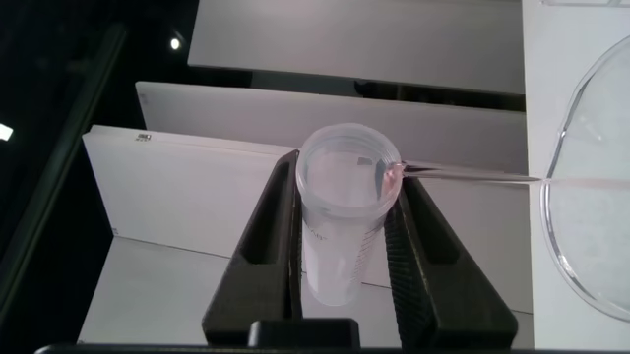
Input: Let me know the depth of pixel x=231, y=336.
a. 6 cm b. 4 cm c. 16 cm d. 10 cm
Output: a. 6 cm
Input: what is the distance from camera to pixel x=78, y=43 minus the distance to pixel x=461, y=119
a. 102 cm b. 70 cm
Output: a. 102 cm
Input: I need to know: is pixel x=186, y=27 over 86 cm from the camera?
a. Yes b. No
Output: a. Yes
